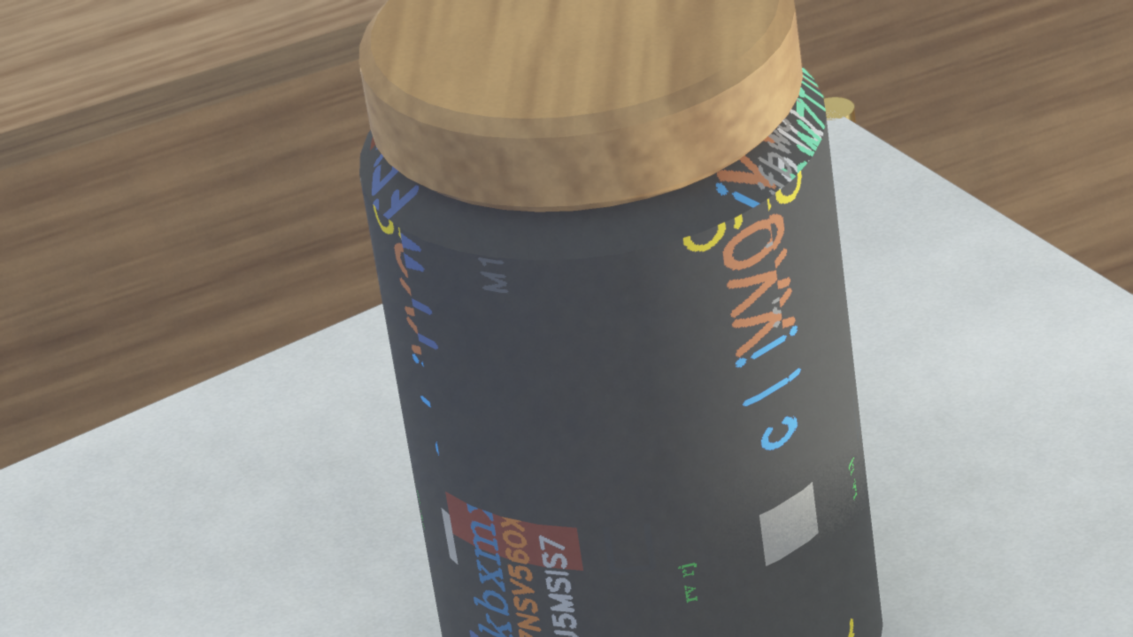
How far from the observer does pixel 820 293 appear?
62.3cm

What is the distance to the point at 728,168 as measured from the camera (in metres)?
0.604

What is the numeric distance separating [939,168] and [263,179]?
0.215 meters

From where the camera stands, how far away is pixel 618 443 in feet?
2.014

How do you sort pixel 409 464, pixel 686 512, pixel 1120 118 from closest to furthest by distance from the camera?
1. pixel 686 512
2. pixel 409 464
3. pixel 1120 118

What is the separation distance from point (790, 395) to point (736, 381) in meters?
0.011

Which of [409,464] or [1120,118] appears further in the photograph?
[1120,118]

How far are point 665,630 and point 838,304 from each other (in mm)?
54

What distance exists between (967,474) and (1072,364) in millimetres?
36

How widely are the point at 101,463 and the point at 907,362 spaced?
141 millimetres

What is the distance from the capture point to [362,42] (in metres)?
0.620

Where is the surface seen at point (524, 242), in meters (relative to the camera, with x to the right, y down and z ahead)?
(-0.006, -0.011, 0.600)

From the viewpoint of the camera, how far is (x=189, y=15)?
11.928 feet

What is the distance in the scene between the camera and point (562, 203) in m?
0.596

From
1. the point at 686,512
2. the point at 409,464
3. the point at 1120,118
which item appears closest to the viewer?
the point at 686,512

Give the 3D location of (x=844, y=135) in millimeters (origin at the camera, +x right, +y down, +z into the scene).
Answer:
(52, -34, 812)

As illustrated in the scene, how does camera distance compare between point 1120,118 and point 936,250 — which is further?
point 1120,118

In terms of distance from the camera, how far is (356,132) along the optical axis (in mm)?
1202

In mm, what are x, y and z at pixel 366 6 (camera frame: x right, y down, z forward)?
(-167, -261, 3608)

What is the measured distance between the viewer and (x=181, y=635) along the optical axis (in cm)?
70.3

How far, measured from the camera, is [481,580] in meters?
0.639

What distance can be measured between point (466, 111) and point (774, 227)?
0.048 metres
